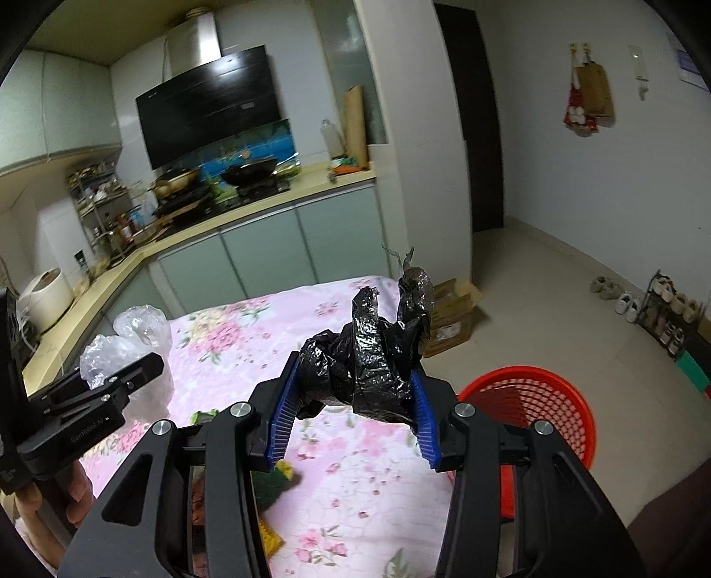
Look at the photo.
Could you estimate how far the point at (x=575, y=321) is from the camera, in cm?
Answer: 111.0 centimeters
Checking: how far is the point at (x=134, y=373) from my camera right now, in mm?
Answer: 135 millimeters
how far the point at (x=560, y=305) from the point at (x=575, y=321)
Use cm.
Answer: 15.4 centimeters
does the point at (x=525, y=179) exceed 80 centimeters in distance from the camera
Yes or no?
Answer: yes
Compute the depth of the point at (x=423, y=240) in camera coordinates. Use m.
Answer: 1.097 meters
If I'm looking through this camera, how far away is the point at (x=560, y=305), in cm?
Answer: 123.8 centimeters
